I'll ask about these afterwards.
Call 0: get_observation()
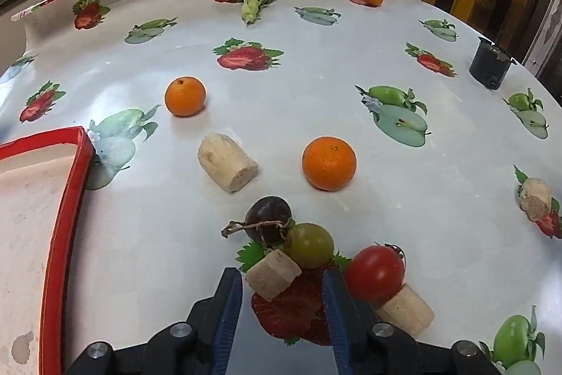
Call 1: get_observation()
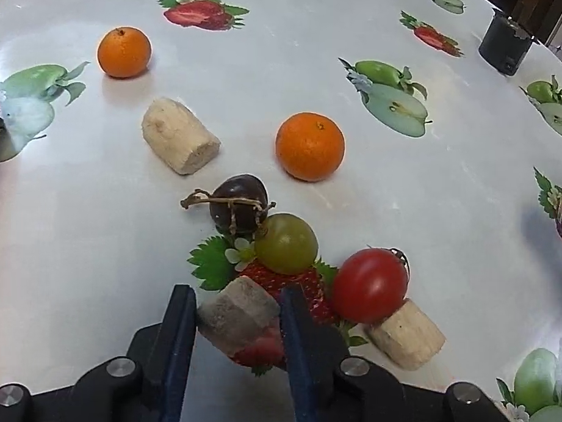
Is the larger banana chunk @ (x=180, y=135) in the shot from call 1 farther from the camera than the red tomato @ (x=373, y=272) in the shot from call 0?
Yes

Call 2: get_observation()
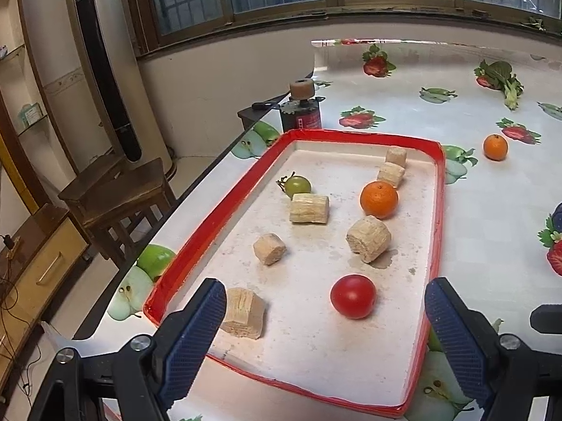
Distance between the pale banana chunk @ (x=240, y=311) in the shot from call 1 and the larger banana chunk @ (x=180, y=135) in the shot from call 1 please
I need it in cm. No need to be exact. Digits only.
10

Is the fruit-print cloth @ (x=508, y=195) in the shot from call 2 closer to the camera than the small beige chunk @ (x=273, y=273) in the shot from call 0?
No

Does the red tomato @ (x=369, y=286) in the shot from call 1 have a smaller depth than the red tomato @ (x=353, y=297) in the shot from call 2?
Yes

